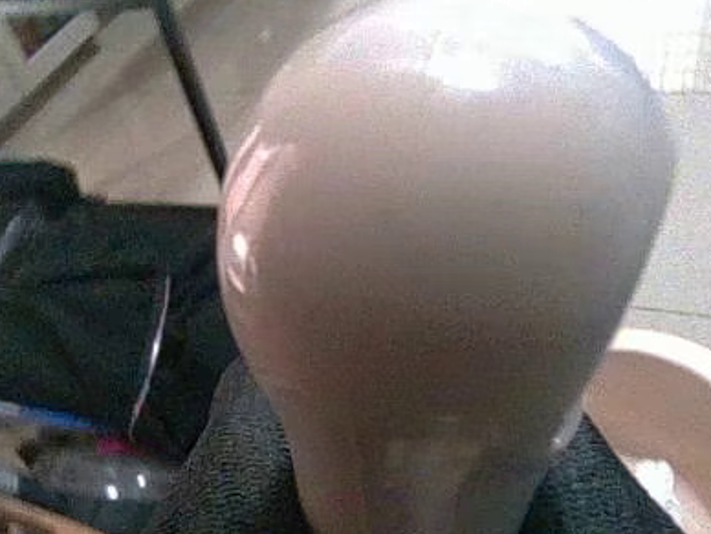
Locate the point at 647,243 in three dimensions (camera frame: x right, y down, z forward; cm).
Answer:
(2.7, -0.2, 7.0)

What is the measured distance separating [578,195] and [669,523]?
0.102 ft

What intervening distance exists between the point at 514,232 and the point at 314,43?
0.027m

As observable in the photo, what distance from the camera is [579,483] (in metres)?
0.068

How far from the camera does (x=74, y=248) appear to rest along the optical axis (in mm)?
930

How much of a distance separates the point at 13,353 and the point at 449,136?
2.294ft

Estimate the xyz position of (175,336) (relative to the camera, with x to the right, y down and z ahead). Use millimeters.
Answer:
(-175, 69, 715)

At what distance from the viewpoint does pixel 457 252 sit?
6.2 cm

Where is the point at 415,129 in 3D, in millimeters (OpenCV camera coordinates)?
(5, -11, 63)

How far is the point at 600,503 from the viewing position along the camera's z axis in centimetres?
6.7

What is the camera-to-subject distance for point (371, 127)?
0.064 metres

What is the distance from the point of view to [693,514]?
49.0 centimetres

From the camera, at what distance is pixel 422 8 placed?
0.226ft

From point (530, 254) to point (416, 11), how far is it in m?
0.024

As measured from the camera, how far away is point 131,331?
2.313ft

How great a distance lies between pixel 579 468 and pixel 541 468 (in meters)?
0.011

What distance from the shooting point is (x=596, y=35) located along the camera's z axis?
0.243 ft
